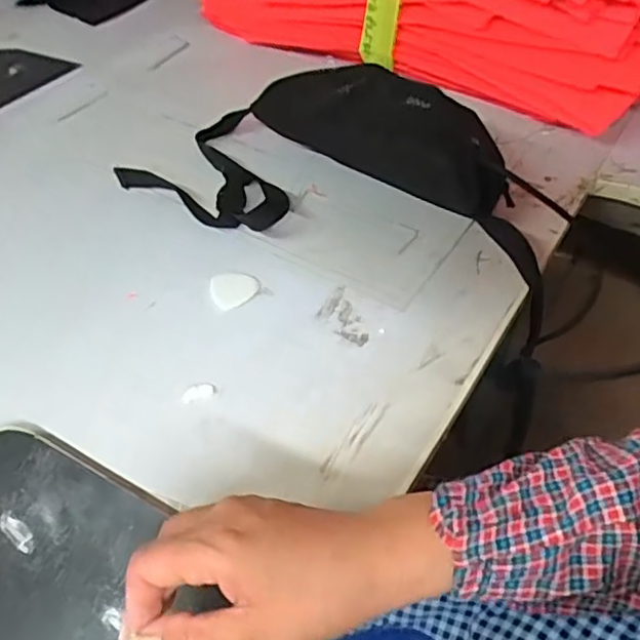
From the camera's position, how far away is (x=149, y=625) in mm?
302

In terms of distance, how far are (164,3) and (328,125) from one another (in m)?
0.525

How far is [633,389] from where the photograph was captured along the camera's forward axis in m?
1.198

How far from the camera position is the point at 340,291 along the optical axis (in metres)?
0.547

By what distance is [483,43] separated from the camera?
71.3 centimetres

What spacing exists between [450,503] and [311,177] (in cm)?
42.5

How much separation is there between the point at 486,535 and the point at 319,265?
317 mm

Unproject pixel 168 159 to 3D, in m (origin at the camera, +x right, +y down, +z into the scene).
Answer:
(-0.162, -0.172, 0.685)

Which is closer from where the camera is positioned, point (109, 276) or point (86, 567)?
point (86, 567)

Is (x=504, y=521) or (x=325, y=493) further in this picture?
(x=325, y=493)

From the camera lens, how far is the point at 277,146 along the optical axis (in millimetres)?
699

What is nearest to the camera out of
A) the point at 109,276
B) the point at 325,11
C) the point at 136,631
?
the point at 136,631

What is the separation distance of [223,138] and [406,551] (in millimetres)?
528

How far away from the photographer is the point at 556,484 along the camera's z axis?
0.325 metres

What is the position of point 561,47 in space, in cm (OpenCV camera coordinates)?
(25.5, -28.8, 67.4)

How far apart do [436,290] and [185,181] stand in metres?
0.287

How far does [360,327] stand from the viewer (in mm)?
518

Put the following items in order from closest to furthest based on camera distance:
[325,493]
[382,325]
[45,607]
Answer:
[45,607], [325,493], [382,325]

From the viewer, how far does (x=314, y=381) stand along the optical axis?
481 mm

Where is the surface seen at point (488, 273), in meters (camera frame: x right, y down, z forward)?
(0.148, -0.041, 0.560)

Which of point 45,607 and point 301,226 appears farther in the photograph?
point 301,226

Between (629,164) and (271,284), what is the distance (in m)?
0.396

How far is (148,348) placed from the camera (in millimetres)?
516
